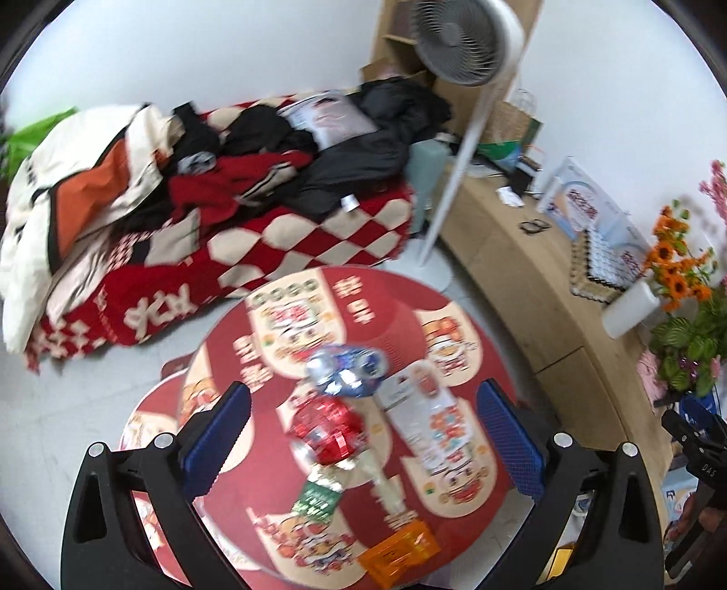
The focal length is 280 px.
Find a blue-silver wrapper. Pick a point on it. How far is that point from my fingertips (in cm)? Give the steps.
Where the fingertips would meet: pixel (361, 374), depth ≈ 13.1 cm
Blue-silver wrapper: pixel (347, 368), depth ≈ 42.8 cm
Forward = object depth - fingertip depth = 42.8 - 13.1 = 29.7 cm
Right of the fingertips ≈ -2.2 cm
Down from the fingertips ≈ 7.0 cm
Distance = sqrt(forward^2 + right^2 + down^2) = sqrt(29.7^2 + (-2.2)^2 + 7.0^2) = 30.6 cm
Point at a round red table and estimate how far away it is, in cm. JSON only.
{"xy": [395, 317], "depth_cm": 50.5}
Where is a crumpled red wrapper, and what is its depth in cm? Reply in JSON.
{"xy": [328, 429], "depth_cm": 35.5}
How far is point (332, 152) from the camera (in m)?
0.741
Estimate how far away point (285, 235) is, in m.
0.761
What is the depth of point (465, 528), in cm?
31.6
